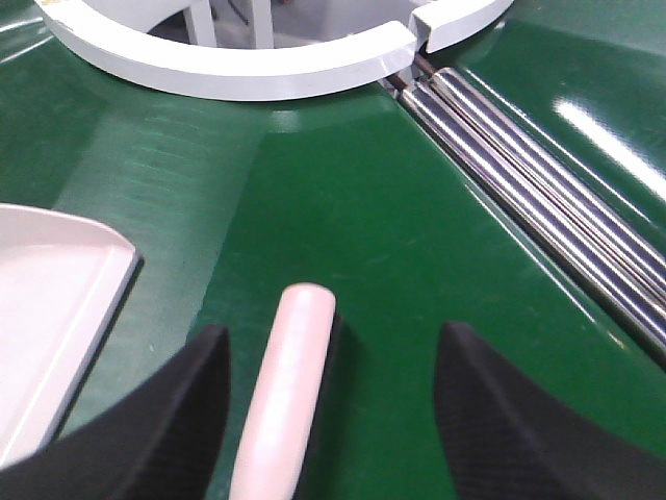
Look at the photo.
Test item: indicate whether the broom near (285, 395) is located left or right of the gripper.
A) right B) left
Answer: B
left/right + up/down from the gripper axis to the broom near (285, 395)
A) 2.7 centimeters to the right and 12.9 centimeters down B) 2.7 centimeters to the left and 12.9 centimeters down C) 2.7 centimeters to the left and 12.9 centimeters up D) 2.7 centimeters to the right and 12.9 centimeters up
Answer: B
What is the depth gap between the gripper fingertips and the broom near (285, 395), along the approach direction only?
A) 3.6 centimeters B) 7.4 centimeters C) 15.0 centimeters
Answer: C
